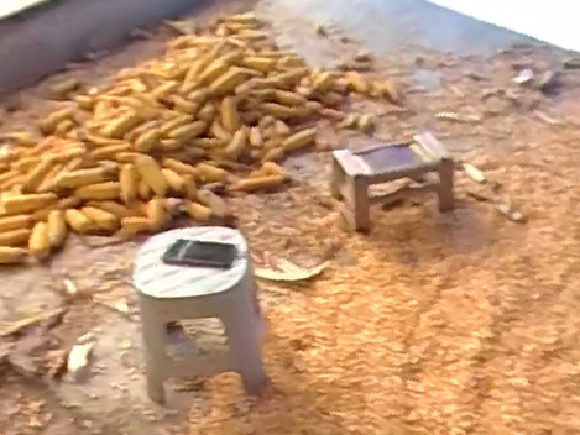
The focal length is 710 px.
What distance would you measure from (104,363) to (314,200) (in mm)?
1000

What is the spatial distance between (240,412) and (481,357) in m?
0.642

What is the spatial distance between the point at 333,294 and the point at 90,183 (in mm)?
1077

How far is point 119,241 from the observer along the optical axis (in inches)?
97.12

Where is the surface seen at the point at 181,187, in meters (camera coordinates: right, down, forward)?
(-0.401, -0.112, 2.598)

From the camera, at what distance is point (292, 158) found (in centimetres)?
293.9

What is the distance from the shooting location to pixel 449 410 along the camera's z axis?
5.604 feet

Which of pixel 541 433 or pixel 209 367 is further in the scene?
pixel 209 367

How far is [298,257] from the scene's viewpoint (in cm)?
234.3

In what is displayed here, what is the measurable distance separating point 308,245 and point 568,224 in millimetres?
866

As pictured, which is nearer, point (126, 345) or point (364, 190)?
point (126, 345)

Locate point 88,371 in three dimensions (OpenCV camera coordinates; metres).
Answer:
(-0.546, 0.417, 1.924)

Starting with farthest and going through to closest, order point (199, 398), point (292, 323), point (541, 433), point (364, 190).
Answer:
point (364, 190) → point (292, 323) → point (199, 398) → point (541, 433)

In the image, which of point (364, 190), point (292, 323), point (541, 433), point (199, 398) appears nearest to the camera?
point (541, 433)

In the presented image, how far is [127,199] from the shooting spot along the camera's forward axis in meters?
2.552

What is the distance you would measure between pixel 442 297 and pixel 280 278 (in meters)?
0.507

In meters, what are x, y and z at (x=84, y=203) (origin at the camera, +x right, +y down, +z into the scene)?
(-0.754, -0.052, 2.591)

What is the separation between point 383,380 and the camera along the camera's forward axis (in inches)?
71.05

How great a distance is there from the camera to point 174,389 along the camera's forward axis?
1.840 metres

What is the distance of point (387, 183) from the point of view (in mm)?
2443

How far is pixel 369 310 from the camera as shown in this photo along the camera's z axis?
6.688ft

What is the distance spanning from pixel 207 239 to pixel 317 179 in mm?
1033

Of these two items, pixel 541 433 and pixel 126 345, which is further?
pixel 126 345
